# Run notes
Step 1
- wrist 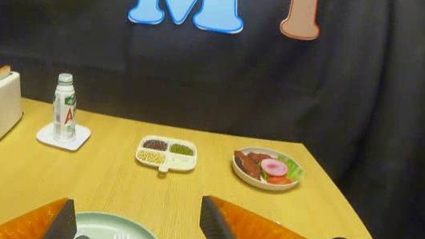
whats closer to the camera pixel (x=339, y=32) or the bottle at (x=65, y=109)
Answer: That's the bottle at (x=65, y=109).
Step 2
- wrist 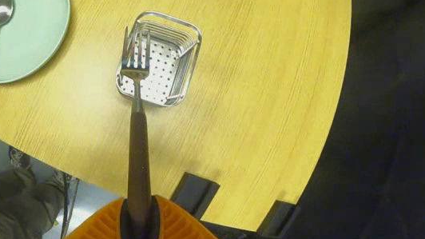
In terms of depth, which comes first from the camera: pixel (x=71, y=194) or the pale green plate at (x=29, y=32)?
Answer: The pale green plate at (x=29, y=32) is nearer the lens.
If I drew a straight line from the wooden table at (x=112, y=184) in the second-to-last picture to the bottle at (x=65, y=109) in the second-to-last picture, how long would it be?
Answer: 253mm or so.
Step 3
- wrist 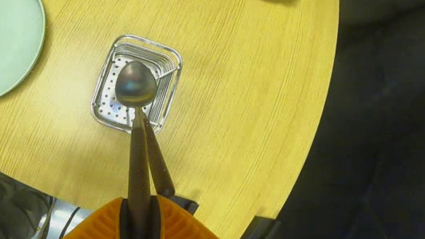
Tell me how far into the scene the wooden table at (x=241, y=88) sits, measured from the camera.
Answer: The wooden table at (x=241, y=88) sits about 396mm away.
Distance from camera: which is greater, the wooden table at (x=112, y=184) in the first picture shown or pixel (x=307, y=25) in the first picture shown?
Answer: The more distant is pixel (x=307, y=25) in the first picture shown.
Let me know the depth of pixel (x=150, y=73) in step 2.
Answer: It's about 346mm away.
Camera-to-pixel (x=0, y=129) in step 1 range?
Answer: 509mm.
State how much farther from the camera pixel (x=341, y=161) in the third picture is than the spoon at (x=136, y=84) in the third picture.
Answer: 250mm more distance.
